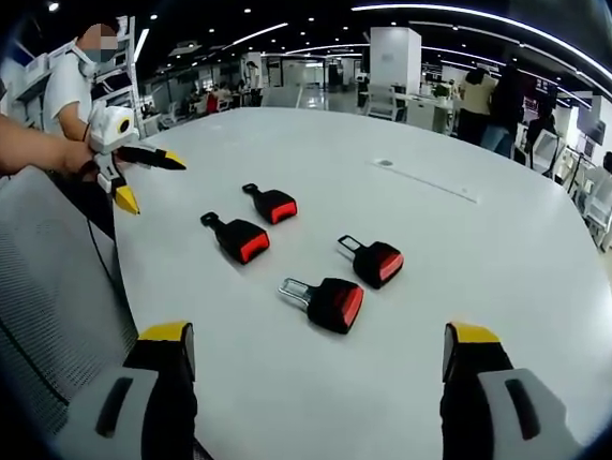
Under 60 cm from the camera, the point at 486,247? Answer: yep
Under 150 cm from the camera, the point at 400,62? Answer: nope
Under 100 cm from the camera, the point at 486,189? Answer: yep
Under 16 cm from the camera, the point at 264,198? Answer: nope
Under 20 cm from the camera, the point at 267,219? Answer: nope
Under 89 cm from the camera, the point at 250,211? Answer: yep
